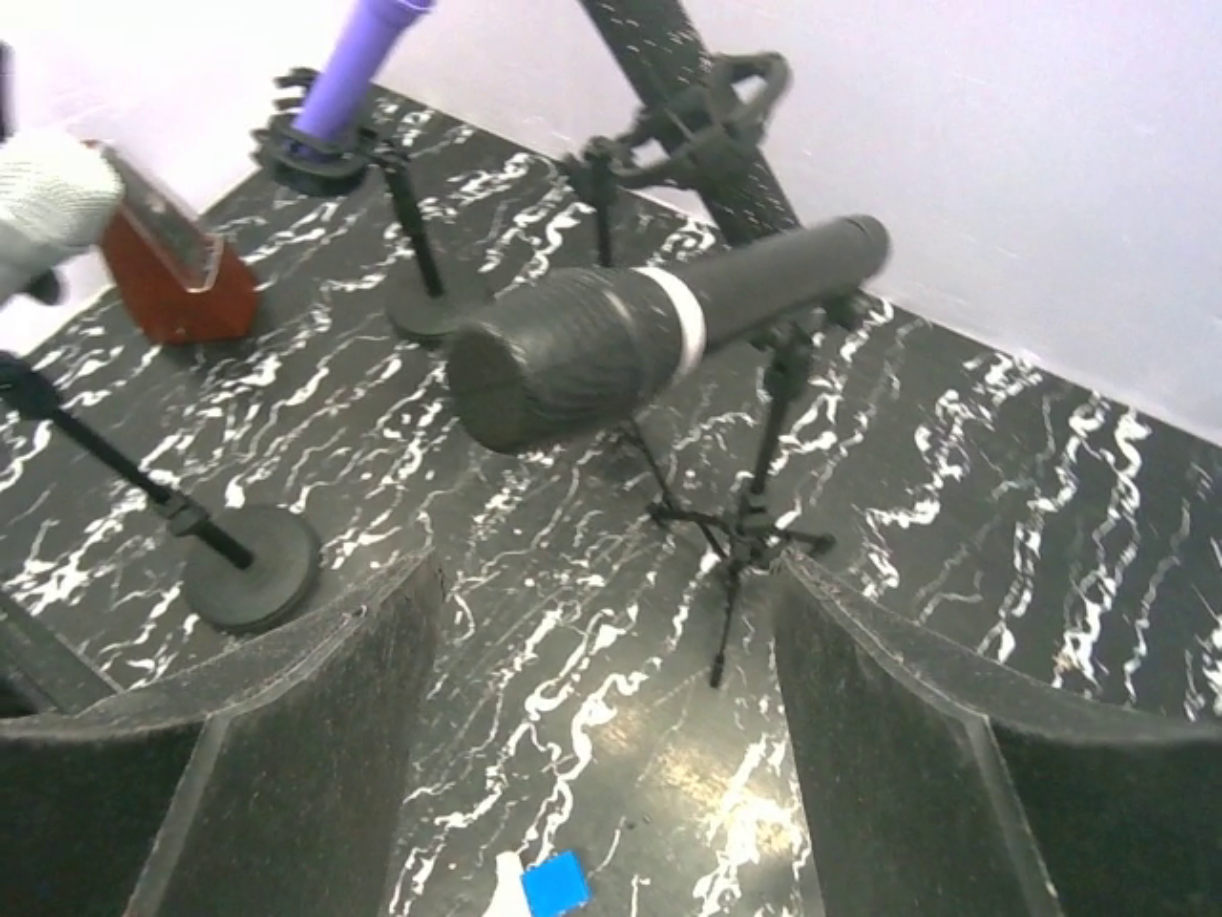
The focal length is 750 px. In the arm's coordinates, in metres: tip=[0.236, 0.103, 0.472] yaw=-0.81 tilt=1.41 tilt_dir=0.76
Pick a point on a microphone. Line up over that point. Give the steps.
Microphone: pixel (579, 348)
Spot straight below the gripper: (632, 820)
Error right in the picture ≈ -0.007 m
Error up in the picture ≈ 0.059 m
Picture right, in the arm's axes = (cos(yaw), sin(yaw)) = (cos(-0.81), sin(-0.81)) = (0.689, -0.724)
Picture up, in the arm's axes = (-sin(yaw), cos(yaw)) = (0.724, 0.689)
Move = error right * picture right + error up * picture up = -0.007 * (0.689, -0.724) + 0.059 * (0.724, 0.689) = (0.038, 0.046) m
Goal = tip + move = (0.236, 0.103) + (0.038, 0.046) = (0.274, 0.149) m
Distance to move = sqrt(0.038^2 + 0.046^2) = 0.060 m
Lined up before moving (within 0.02 m)? 0.060 >= 0.02, so no
